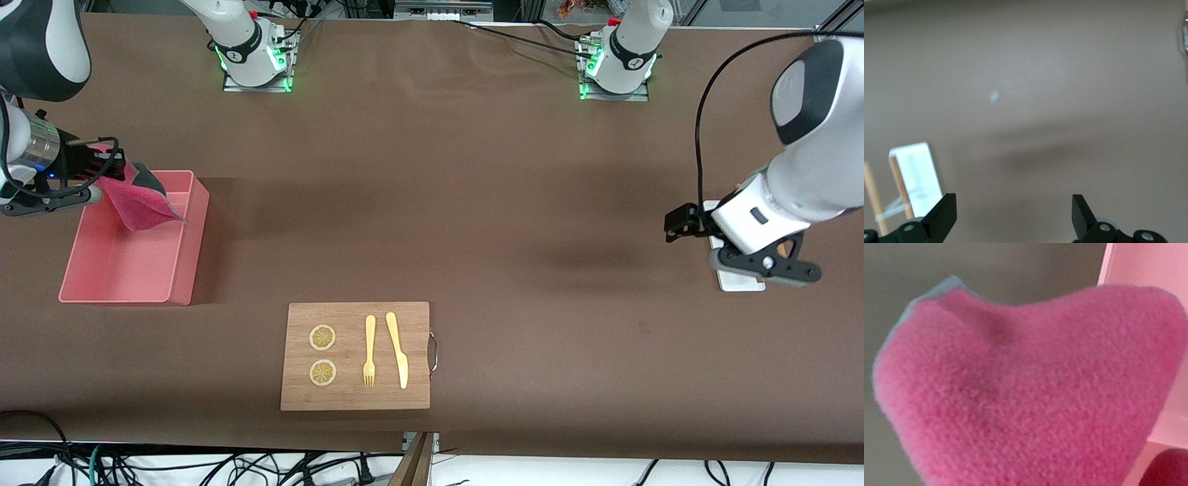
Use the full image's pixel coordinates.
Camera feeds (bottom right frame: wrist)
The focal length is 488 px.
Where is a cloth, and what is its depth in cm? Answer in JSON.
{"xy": [1043, 398], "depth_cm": 14.0}
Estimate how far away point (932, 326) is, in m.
0.155
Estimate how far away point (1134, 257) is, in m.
0.425
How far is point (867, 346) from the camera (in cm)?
46.0
